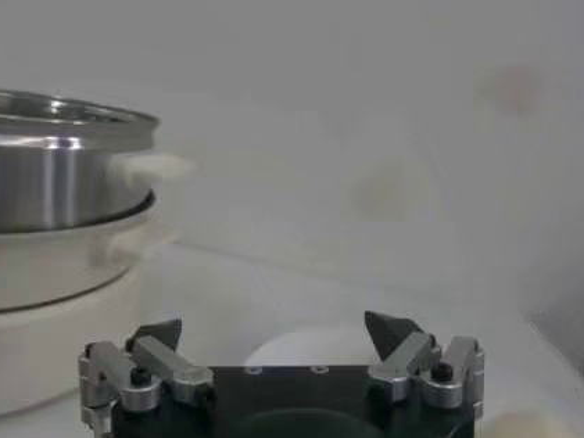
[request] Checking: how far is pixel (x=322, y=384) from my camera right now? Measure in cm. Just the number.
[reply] 15.9
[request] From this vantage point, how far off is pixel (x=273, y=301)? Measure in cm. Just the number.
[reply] 61.6
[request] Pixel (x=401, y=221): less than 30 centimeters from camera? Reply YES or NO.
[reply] NO.
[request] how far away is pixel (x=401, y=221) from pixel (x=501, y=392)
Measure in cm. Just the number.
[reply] 25.1
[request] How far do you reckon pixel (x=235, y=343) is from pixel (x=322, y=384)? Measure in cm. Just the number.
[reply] 34.8
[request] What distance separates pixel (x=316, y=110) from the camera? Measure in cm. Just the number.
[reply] 65.3
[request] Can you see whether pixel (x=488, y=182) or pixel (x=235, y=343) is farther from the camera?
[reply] pixel (x=488, y=182)
